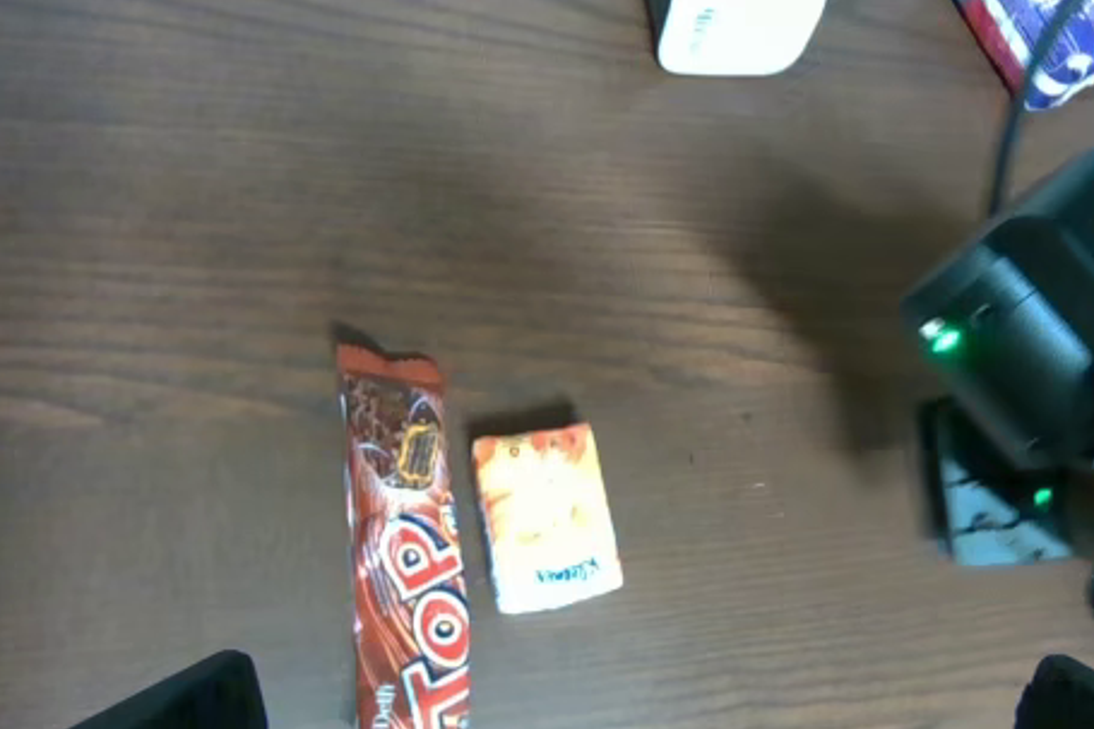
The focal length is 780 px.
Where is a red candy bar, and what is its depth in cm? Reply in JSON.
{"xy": [407, 569], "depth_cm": 32.1}
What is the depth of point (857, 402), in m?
0.424
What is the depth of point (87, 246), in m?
0.340
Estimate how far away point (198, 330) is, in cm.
34.3
